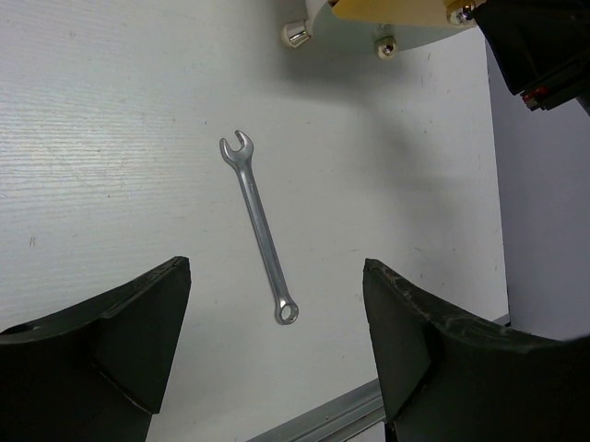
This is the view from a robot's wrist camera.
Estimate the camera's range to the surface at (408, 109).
approx. 47.5 cm
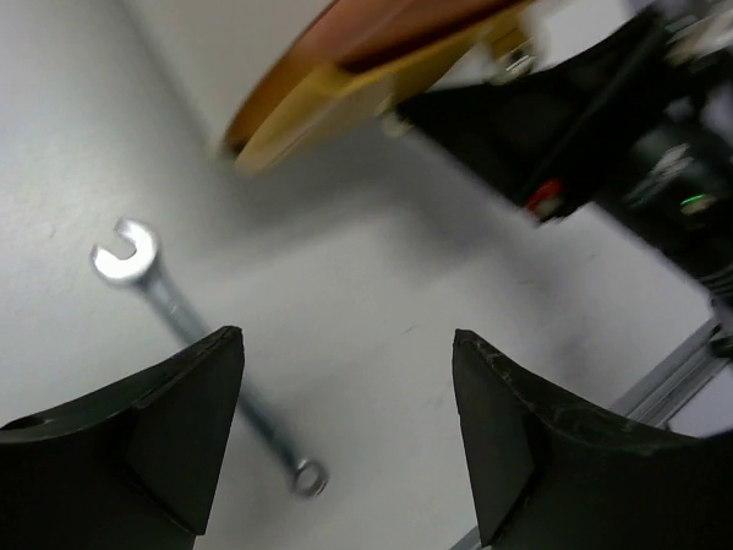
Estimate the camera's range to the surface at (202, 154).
approx. 26.2 cm
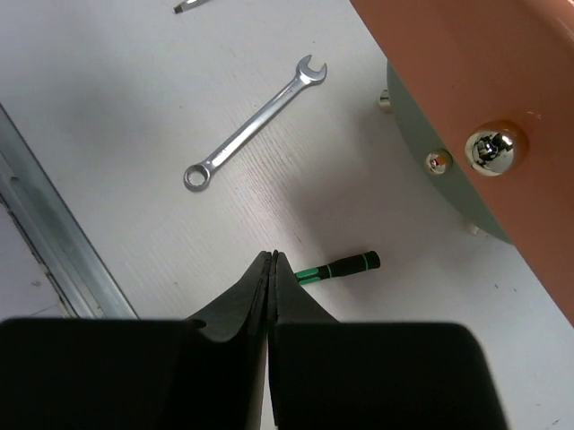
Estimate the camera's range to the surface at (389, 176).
approx. 35.7 cm
